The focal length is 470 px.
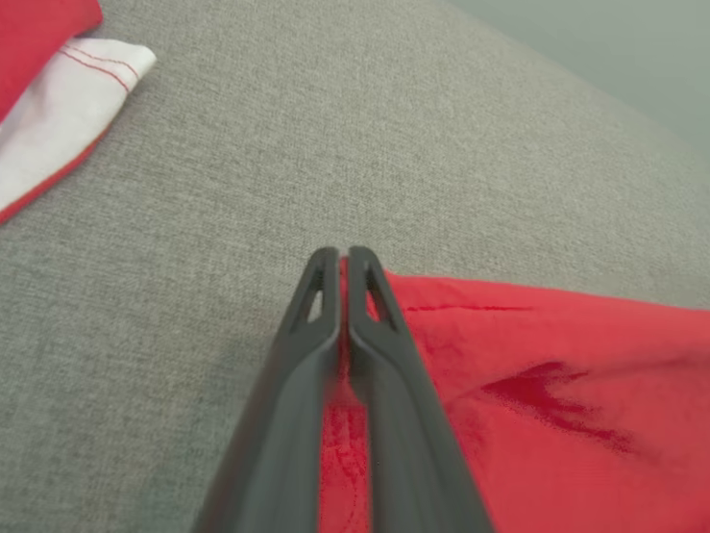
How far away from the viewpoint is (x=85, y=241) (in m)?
0.125

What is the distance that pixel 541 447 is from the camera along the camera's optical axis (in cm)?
16.5

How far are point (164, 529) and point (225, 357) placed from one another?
43mm

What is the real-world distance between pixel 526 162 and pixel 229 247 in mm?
168

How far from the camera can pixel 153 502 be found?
113mm

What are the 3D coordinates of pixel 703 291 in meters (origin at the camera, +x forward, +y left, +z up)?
(0.277, -0.198, -0.014)

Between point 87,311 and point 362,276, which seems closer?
point 362,276

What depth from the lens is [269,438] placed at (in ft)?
0.208

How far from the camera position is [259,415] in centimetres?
6.6

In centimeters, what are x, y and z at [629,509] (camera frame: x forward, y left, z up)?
(17.5, -9.7, -8.6)

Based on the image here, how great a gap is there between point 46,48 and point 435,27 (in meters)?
0.221

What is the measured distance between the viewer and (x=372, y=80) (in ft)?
0.701

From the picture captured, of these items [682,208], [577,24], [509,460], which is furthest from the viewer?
[577,24]

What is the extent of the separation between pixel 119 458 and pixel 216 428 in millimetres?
24

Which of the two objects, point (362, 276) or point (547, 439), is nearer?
point (362, 276)

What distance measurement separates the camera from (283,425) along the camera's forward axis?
66mm

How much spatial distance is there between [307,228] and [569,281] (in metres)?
0.126

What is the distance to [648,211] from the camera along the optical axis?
0.291 m

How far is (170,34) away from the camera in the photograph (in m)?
0.167

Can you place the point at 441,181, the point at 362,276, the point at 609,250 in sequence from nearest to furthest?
the point at 362,276, the point at 441,181, the point at 609,250

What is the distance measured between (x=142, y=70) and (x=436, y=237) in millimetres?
120

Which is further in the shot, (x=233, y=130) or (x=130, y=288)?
(x=233, y=130)

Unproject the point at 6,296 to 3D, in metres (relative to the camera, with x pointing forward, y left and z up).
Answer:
(0.112, 0.087, -0.008)
